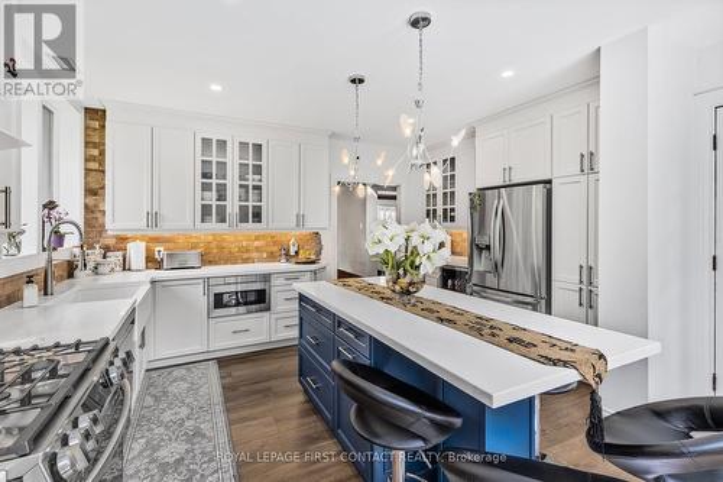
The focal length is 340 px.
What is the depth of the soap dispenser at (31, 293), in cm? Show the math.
Edges: (30, 274), (30, 307)
Actual size ≈ 20.0 cm
Size in the image = 307 − 274 = 33 px
Depth = focal length × actual size / size in the image = 340 × 20.0 / 33 = 206.1 cm
